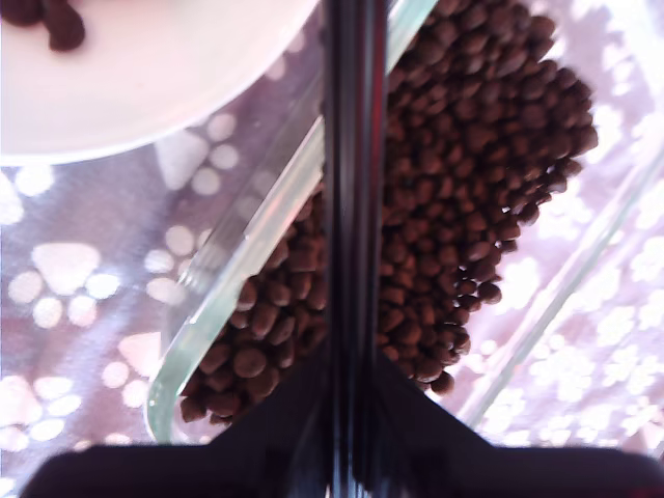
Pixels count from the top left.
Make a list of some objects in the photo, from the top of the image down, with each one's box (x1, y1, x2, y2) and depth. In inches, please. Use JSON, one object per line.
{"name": "white plate", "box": [0, 0, 316, 165], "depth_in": 4.0}
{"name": "clear glass dish", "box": [145, 0, 664, 443], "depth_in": 8.9}
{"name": "brown chocolate chip", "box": [42, 0, 85, 51], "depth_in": 3.9}
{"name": "brown chocolate chip", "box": [266, 240, 288, 269], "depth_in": 5.2}
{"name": "brown chocolate chip", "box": [287, 249, 317, 272], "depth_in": 5.5}
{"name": "brown chocolate chip", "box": [306, 277, 327, 310], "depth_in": 5.8}
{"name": "brown chocolate chip", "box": [478, 282, 502, 304], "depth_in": 7.3}
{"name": "brown chocolate chip", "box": [251, 302, 279, 339], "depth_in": 5.2}
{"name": "brown chocolate chip", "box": [229, 311, 249, 329], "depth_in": 5.1}
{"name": "brown chocolate chip", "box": [266, 316, 296, 345], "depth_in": 5.6}
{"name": "brown chocolate chip", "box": [274, 337, 295, 368], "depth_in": 5.7}
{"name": "brown chocolate chip", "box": [199, 344, 231, 375], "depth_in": 5.2}
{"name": "brown chocolate chip", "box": [233, 348, 267, 379], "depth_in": 5.4}
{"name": "brown chocolate chip", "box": [415, 357, 443, 383], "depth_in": 7.0}
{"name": "brown chocolate chip", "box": [245, 366, 279, 399], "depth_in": 5.6}
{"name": "brown chocolate chip", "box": [204, 367, 234, 392], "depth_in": 5.4}
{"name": "brown chocolate chip", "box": [431, 371, 454, 395], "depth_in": 7.2}
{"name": "brown chocolate chip", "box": [204, 393, 241, 418], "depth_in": 5.4}
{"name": "brown chocolate chip", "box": [181, 397, 206, 423], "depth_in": 5.3}

